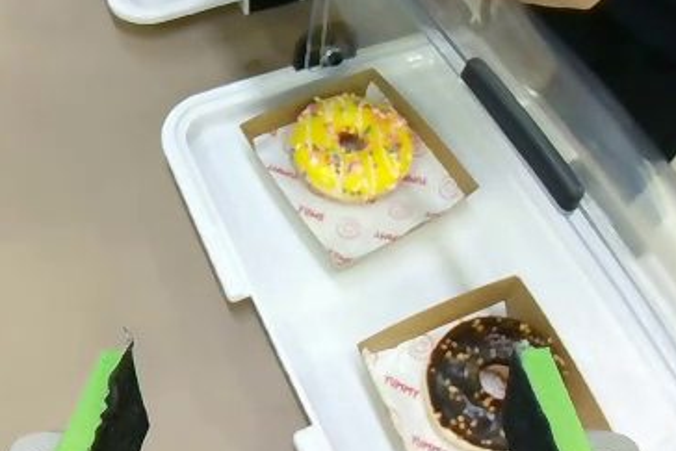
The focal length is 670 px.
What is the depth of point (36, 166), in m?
0.522
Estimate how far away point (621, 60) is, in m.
0.630
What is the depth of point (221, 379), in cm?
43.3
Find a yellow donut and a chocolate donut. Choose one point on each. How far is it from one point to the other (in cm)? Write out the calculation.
Yellow donut: pixel (351, 143), depth ~ 51.0 cm
Chocolate donut: pixel (470, 414), depth ~ 39.7 cm
Offset across the image ~ 18.7 cm
Depth offset = 51.0 - 39.7 = 11.3 cm
Total distance = sqrt(offset across the image**2 + depth offset**2) = sqrt(18.7**2 + 11.3**2) = 21.8 cm
